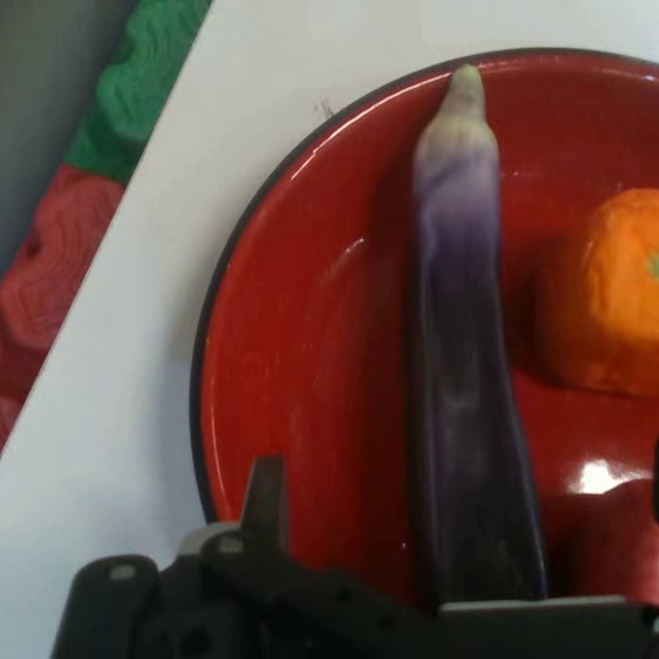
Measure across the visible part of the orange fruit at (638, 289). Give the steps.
Real size: about 6.9 cm
Opposite edges: (635, 397), (641, 188)
Apparent size = sqrt((641 - 635)^2 + (397 - 188)^2) = 209 px
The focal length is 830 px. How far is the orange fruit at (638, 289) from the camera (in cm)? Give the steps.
Distance = focal length * real size / apparent size = 830 * 6.9 / 209 = 27.4 cm
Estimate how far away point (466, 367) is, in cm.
25.6
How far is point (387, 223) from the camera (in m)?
0.303
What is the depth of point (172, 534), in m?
0.273
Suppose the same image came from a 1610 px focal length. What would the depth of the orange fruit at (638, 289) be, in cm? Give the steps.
Distance = focal length * real size / apparent size = 1610 * 6.9 / 209 = 53.2 cm
